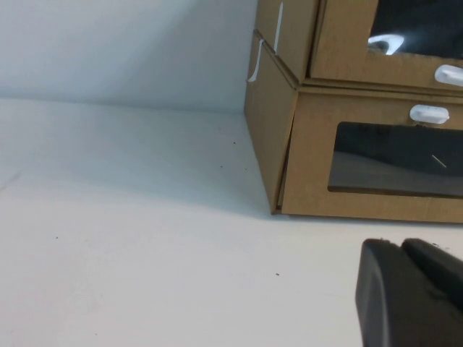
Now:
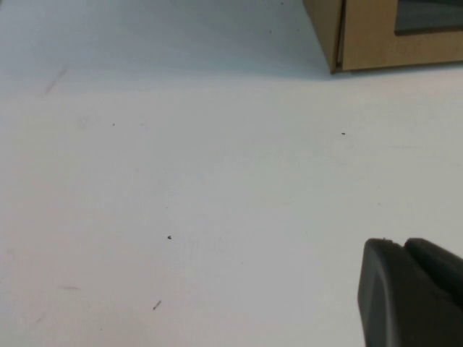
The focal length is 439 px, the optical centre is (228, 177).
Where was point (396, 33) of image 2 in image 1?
[328, 189]
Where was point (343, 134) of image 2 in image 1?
[277, 274]
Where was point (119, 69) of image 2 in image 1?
[73, 181]
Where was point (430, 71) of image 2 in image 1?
[357, 225]
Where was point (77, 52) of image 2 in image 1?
[35, 159]
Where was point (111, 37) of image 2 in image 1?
[71, 149]
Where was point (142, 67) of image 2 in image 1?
[96, 182]
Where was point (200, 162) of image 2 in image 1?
[137, 286]
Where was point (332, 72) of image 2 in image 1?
[272, 213]
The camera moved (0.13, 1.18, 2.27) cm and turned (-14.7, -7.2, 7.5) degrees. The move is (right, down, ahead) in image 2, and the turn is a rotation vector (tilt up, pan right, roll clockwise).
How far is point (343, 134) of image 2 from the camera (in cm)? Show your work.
In image 1: (277, 274)
Lens distortion: small
Without the rotation = (277, 274) rotated by (14.7, 7.2, -7.5) degrees = (337, 150)
Disparity in y = 150 - 134 = 16 px
Pixels from centre = 150 - 177 = -27 px
Depth = (focal length * move down - pixels from centre * move ahead) / disparity = (439 * 1.18 - (-27) * 2.27) / 16 = (518.02 - (-61.29)) / 16 = 579.31 / 16 = 36.2 cm
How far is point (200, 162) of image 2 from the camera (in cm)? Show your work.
In image 1: (137, 286)
Lens distortion: small
Without the rotation = (137, 286) rotated by (14.7, 7.2, -7.5) degrees = (202, 177)
Disparity in y = 177 - 162 = 15 px
Pixels from centre = 177 - 177 = 0 px
Depth = (focal length * move down - pixels from centre * move ahead) / disparity = (439 * 1.18 - 0 * 2.27) / 15 = (518.02 - 0) / 15 = 518.02 / 15 = 34.5 cm
